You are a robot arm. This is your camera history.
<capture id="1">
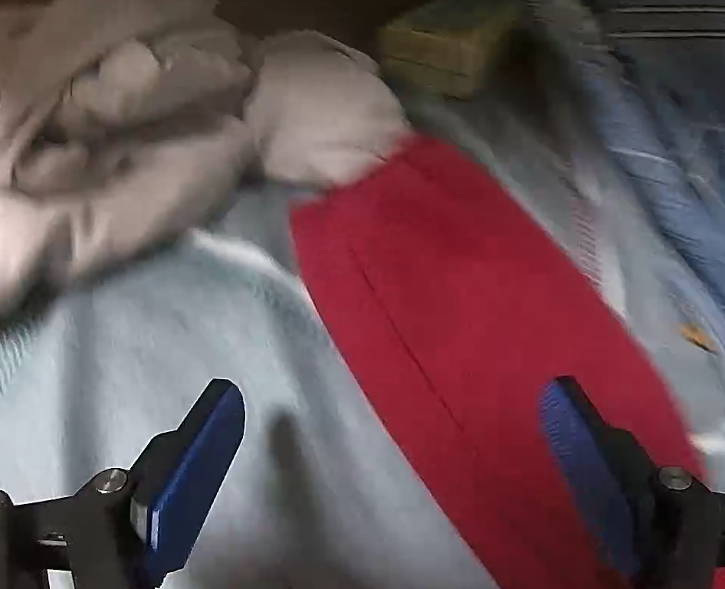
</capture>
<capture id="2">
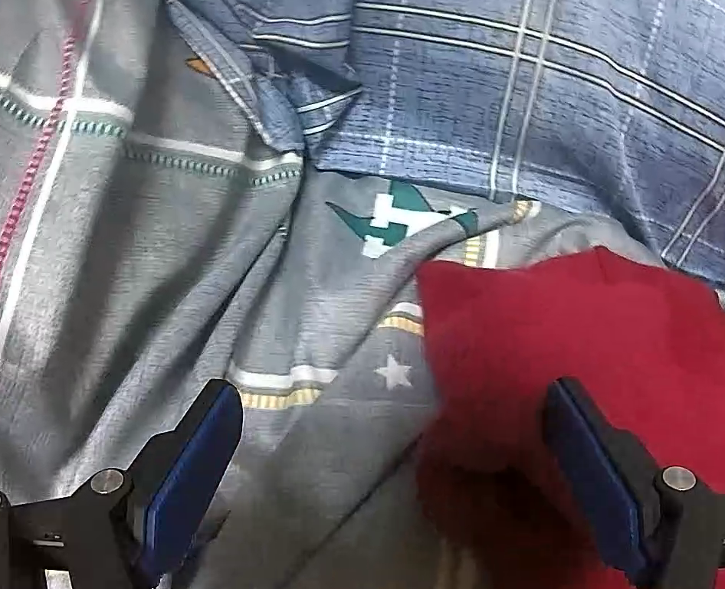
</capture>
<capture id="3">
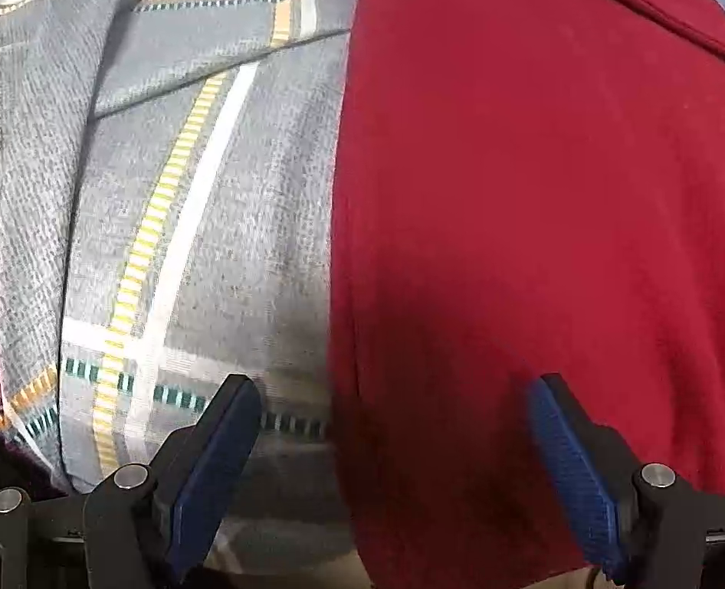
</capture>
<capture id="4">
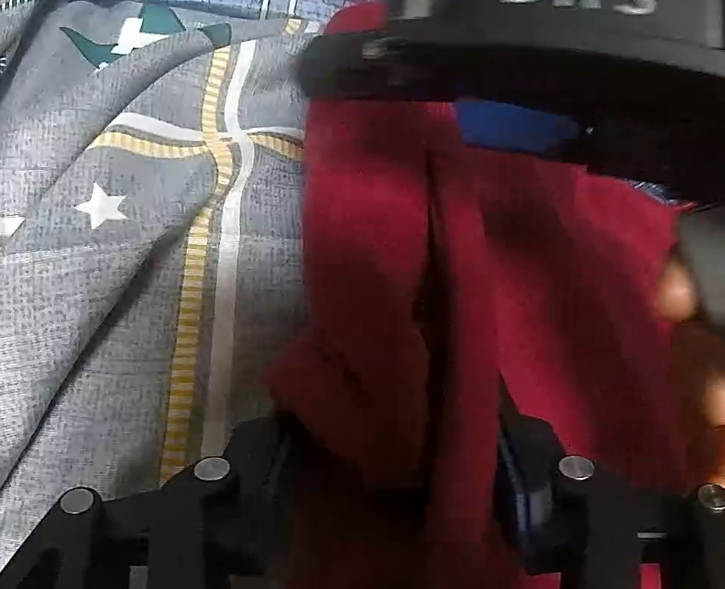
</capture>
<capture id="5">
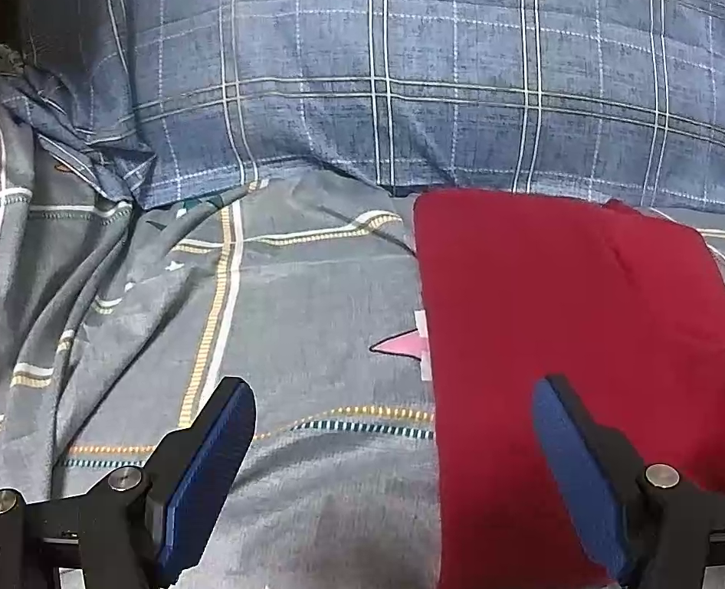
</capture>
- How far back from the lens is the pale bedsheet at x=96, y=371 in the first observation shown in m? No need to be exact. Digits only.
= 0.17
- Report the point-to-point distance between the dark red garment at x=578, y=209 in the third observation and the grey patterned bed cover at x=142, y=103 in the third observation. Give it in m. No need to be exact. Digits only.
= 0.18
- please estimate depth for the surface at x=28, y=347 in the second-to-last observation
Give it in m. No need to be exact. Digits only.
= 0.10
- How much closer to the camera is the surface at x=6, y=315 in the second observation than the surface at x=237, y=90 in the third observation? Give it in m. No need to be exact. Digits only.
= 0.05
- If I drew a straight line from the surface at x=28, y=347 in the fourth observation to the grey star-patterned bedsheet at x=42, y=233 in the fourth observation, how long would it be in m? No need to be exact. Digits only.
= 0.03
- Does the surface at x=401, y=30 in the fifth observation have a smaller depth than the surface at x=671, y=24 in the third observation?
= No
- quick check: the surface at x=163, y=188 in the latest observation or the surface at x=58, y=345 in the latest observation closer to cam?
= surface at x=58, y=345 in the latest observation
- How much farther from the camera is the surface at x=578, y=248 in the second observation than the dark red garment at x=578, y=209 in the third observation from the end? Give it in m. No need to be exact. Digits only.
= 0.09
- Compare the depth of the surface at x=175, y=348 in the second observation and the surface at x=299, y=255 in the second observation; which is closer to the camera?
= surface at x=175, y=348 in the second observation
